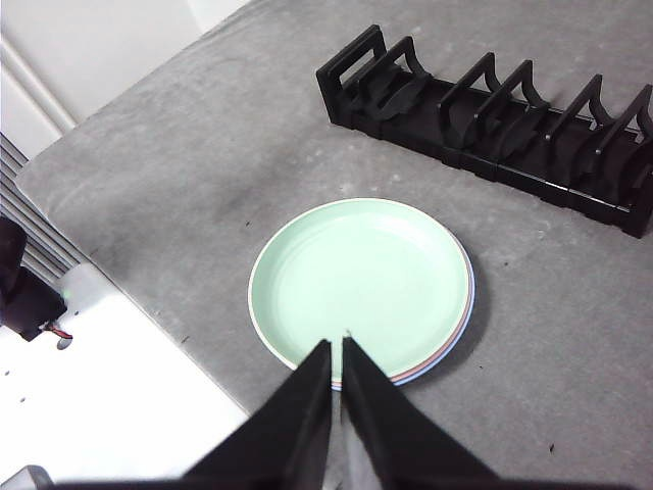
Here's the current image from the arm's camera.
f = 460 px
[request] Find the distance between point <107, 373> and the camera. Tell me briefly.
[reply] Looking through the camera, point <107, 373> is about 47.5 cm away.
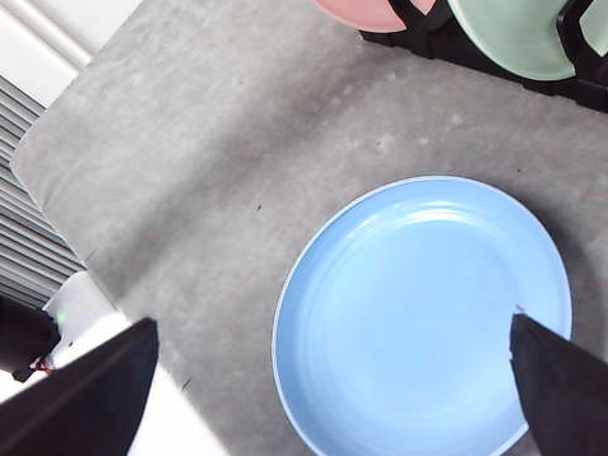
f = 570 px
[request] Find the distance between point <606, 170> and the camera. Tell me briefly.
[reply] Looking through the camera, point <606, 170> is about 36.0 cm away.
